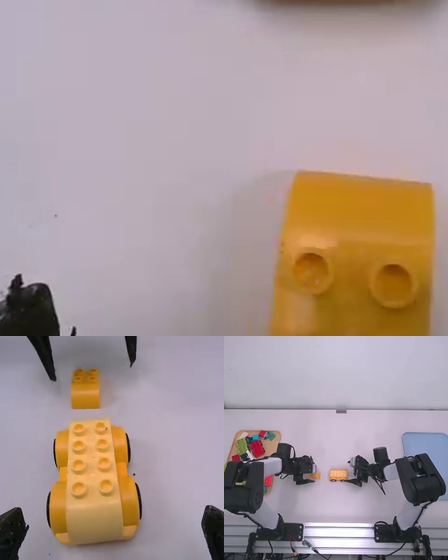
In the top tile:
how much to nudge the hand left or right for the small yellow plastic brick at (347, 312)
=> 1.2 cm right
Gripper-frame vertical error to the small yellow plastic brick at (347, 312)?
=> 0.5 cm down
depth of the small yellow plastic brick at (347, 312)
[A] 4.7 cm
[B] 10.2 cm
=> B
